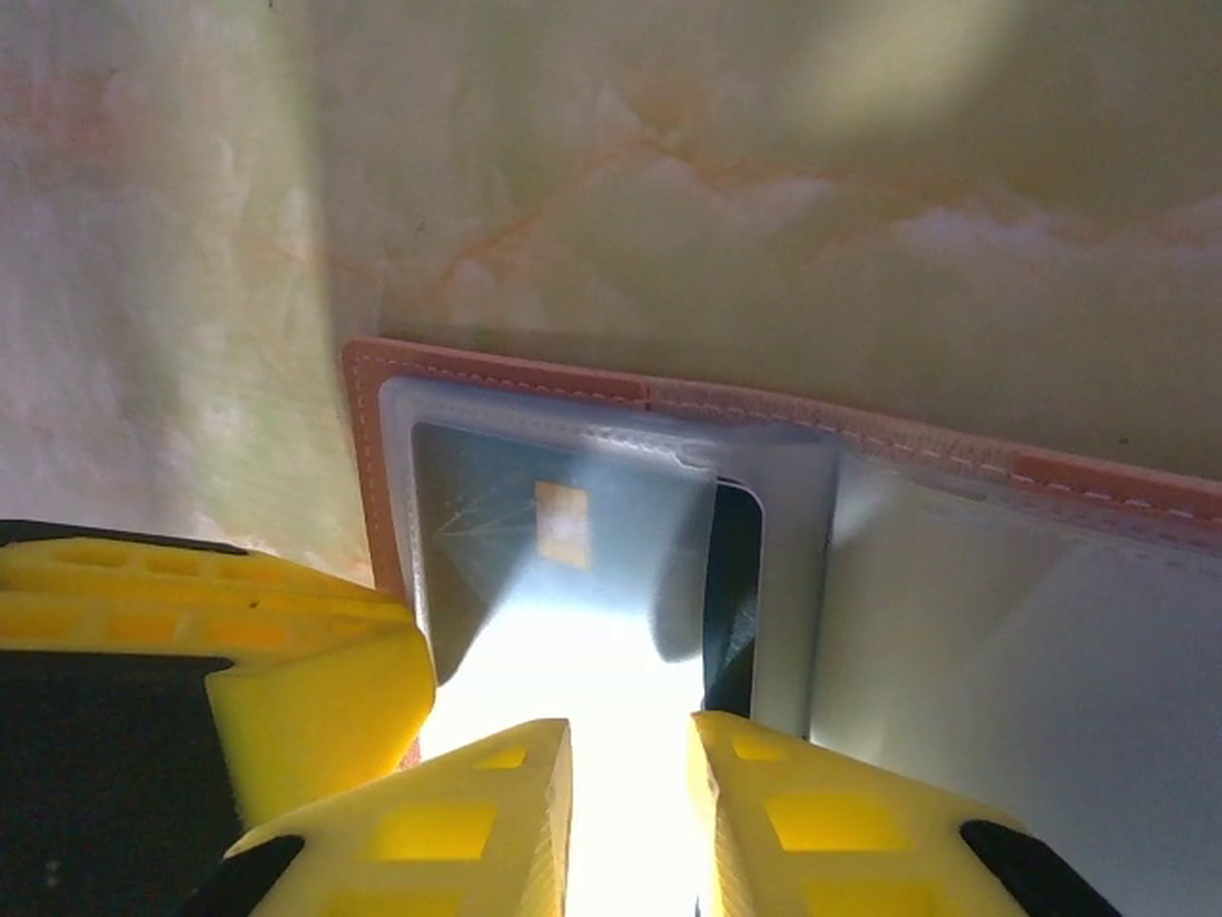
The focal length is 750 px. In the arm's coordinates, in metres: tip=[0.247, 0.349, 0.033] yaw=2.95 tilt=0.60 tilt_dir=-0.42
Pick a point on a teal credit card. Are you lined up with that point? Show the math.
Teal credit card: at (554, 554)
Going straight down, the gripper lands at: (688, 690)
Offset right in the image ~ -0.022 m
Offset up in the image ~ 0.017 m
Image right, in the arm's axes = (cos(yaw), sin(yaw)) = (cos(2.95), sin(2.95)) = (-0.982, 0.190)
Image up, in the arm's axes = (-sin(yaw), cos(yaw)) = (-0.190, -0.982)
Move = offset right * image right + offset up * image up = -0.022 * (-0.982, 0.190) + 0.017 * (-0.190, -0.982) = (0.018, -0.021) m
Goal = tip + move = (0.247, 0.349) + (0.018, -0.021) = (0.265, 0.328) m
Length of the move = sqrt(0.018**2 + (-0.021)**2) = 0.028 m
Lined up (within 0.02 m)? 0.028 >= 0.02, so no
